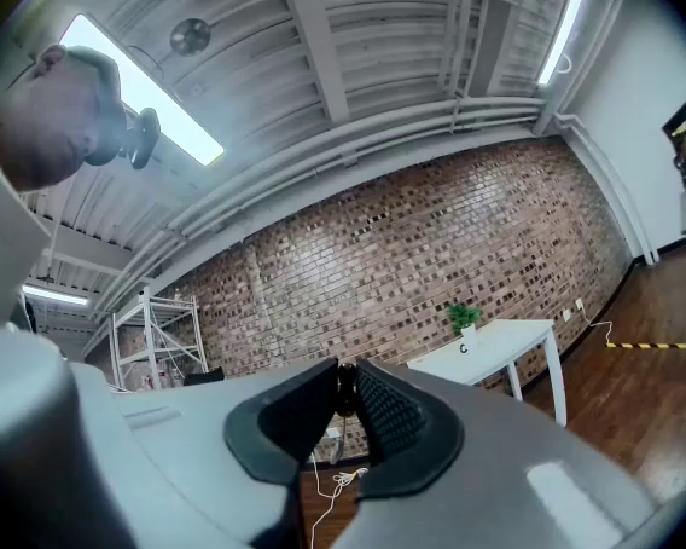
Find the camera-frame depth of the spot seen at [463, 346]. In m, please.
That's 0.88 m.

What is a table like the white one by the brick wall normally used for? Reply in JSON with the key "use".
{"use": "holding things or working on"}

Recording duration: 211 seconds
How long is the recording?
211 seconds

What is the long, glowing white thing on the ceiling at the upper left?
It is a ceiling light.

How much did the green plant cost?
Can't tell from the photo.

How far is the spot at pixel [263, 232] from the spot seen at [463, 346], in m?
Just about 1.92 m.

